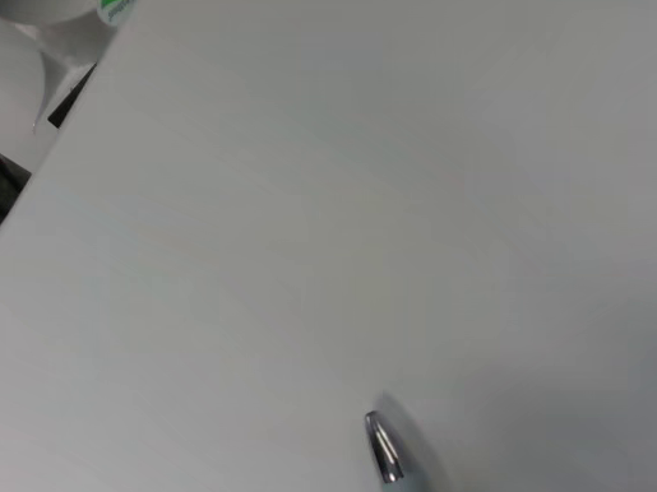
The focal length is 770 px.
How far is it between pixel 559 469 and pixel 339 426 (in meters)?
0.054

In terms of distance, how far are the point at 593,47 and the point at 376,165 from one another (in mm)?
60

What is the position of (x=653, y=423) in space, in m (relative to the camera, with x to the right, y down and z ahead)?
(0.078, 0.043, 0.190)

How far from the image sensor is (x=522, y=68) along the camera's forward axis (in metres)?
0.194

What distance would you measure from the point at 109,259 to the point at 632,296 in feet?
0.429

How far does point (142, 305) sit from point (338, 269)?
0.169 ft

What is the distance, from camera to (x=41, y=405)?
0.650ft

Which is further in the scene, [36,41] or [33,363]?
[36,41]

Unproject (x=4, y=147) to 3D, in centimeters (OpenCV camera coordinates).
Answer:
(-30.0, -9.2, 71.6)

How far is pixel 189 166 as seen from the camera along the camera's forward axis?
0.198m

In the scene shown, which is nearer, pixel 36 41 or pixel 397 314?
pixel 397 314

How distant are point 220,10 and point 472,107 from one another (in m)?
0.069

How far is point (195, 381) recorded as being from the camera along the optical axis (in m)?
0.196

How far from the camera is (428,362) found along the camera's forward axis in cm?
19.3

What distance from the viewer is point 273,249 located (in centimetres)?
19.6

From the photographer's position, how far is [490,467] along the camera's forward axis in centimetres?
19.1

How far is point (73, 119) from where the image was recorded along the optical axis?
20.1 cm

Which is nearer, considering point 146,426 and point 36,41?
point 146,426

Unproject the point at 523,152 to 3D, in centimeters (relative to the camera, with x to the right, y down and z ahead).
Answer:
(4.8, -2.3, 19.3)

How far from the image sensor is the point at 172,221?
19.8cm

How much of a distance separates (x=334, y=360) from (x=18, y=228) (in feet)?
0.292
